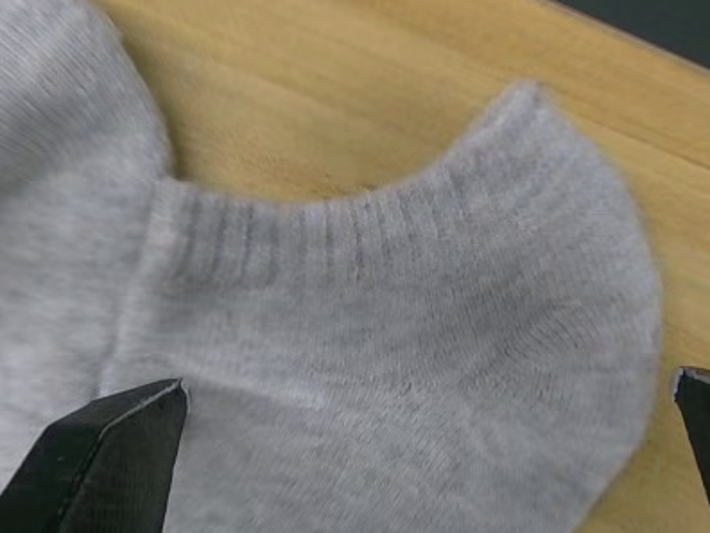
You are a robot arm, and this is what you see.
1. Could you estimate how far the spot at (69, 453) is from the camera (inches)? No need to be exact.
About 3 inches from the camera.
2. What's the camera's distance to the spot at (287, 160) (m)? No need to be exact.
Estimated at 0.12 metres.
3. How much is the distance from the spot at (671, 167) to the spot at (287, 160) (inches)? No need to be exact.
approx 3 inches
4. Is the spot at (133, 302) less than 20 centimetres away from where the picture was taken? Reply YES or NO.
YES
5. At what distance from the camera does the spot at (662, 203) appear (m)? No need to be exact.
0.13 metres.
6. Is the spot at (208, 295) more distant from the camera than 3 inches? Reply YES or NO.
YES
